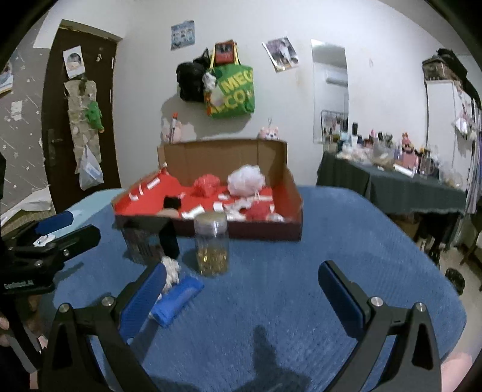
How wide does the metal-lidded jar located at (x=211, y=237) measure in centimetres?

3.9

